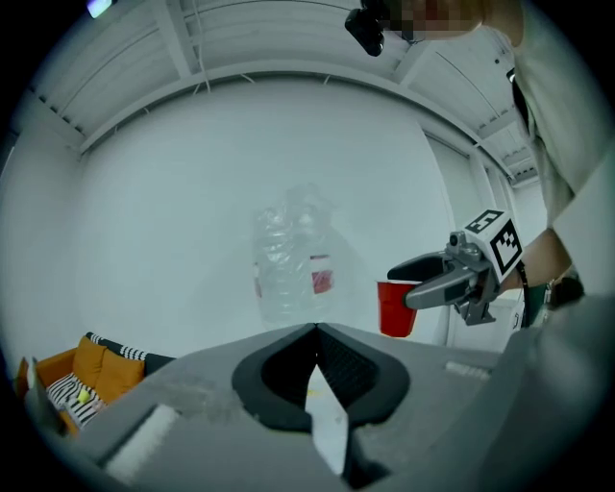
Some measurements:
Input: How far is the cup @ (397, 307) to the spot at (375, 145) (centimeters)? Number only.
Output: 109.0
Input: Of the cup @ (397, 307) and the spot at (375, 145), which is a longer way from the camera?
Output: spot at (375, 145)
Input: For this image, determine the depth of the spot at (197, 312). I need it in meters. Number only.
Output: 0.618
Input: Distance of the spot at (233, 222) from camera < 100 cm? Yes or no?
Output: yes
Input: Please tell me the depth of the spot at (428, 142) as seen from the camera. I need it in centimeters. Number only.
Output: 95.1
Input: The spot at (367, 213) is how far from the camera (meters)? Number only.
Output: 0.785
